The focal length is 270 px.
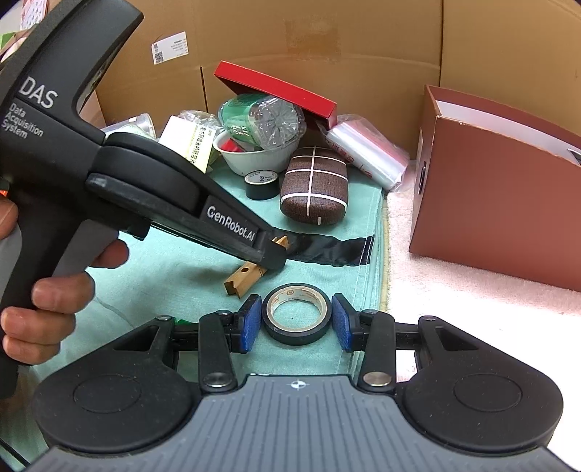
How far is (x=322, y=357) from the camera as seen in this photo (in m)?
0.139

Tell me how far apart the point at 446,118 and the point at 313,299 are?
13.4cm

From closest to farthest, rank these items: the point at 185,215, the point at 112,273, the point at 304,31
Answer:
the point at 185,215 < the point at 112,273 < the point at 304,31

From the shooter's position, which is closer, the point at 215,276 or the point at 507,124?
the point at 215,276

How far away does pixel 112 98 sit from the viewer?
1.335ft

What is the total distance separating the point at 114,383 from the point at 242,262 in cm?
16.2

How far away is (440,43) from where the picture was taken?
0.234 m

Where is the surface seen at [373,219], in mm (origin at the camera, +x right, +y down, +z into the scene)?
(67, -17, 236)

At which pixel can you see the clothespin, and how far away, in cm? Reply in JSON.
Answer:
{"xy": [243, 278], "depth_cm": 17.7}

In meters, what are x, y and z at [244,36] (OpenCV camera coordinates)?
(-0.073, -0.278, 0.294)

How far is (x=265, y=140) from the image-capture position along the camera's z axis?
266 mm

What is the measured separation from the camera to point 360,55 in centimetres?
27.8

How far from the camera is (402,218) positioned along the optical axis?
0.805 ft

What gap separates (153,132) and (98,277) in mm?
244

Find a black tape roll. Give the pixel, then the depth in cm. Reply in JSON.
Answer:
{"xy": [297, 314], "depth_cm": 15.3}

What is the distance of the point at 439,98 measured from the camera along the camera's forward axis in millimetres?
259

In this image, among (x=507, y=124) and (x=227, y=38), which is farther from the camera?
(x=227, y=38)

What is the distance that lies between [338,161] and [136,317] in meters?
0.243

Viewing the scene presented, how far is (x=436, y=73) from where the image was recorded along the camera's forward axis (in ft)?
0.857
